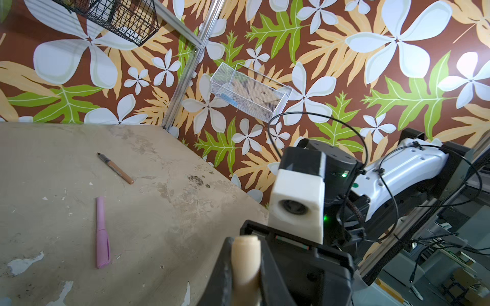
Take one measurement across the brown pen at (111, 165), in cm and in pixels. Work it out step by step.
Actual size ≈ 12.1 cm
Edge pixels: (97, 152), (132, 183)
Apparent size = √((132 - 97)² + (183 - 152)²) = 47 px
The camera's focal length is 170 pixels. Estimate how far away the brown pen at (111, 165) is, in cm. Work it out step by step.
Depth = focal length × actual size / apparent size = 170 × 12.1 / 47 = 43.8 cm
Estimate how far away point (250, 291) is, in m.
0.065
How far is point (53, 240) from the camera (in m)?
0.251
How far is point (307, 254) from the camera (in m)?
0.143
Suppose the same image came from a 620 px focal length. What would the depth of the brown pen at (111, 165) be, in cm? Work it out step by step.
Depth = focal length × actual size / apparent size = 620 × 12.1 / 47 = 159.6 cm
